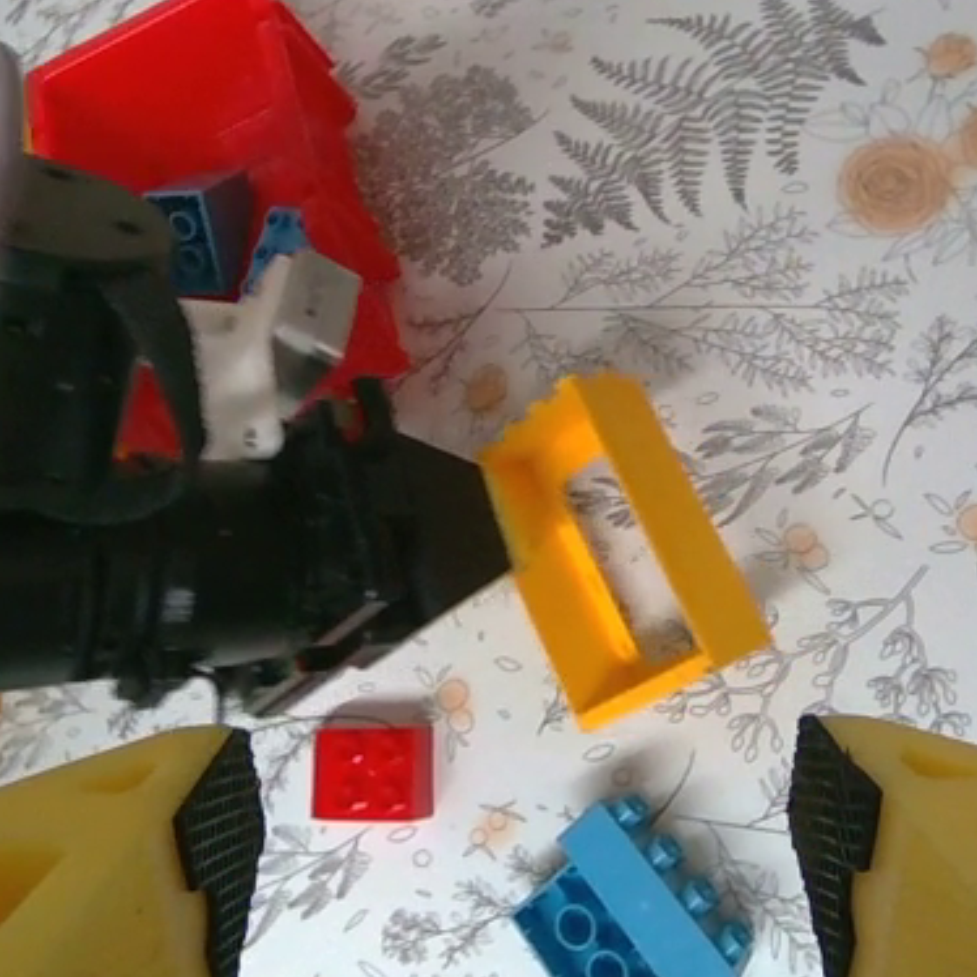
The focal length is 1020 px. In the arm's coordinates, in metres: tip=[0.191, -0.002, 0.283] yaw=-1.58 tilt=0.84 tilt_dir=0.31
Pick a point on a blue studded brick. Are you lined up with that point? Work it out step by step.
Blue studded brick: at (633, 928)
Spot straight below the gripper: (792, 748)
Offset right in the image ≈ -0.049 m
Offset up in the image ≈ -0.050 m
Image right, in the arm's axes = (cos(yaw), sin(yaw)) = (cos(-1.58), sin(-1.58)) = (-0.009, -1.000)
Image up, in the arm's axes = (-sin(yaw), cos(yaw)) = (1.000, -0.009)
Move = offset right × image right + offset up × image up = -0.049 × (-0.009, -1.000) + (-0.050) × (1.000, -0.009) = (-0.050, 0.049) m
Target = tip + move = (0.191, -0.002) + (-0.050, 0.049) = (0.141, 0.047) m
Distance to move = √((-0.050)² + 0.049²) = 0.070 m
Lined up (within 0.02 m)? 0.070 ≥ 0.02, so no
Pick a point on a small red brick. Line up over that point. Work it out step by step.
Small red brick: at (369, 766)
Spot straight below the gripper: (792, 748)
Offset right in the image ≈ -0.145 m
Offset up in the image ≈ -0.003 m
Image right, in the arm's axes = (cos(yaw), sin(yaw)) = (cos(-1.58), sin(-1.58)) = (-0.009, -1.000)
Image up, in the arm's axes = (-sin(yaw), cos(yaw)) = (1.000, -0.009)
Move = offset right × image right + offset up × image up = -0.145 × (-0.009, -1.000) + (-0.003) × (1.000, -0.009) = (-0.002, 0.145) m
Target = tip + move = (0.191, -0.002) + (-0.002, 0.145) = (0.189, 0.143) m
Distance to move = √((-0.002)² + 0.145²) = 0.145 m
Lined up before the move (within 0.02 m)? 0.145 ≥ 0.02, so no
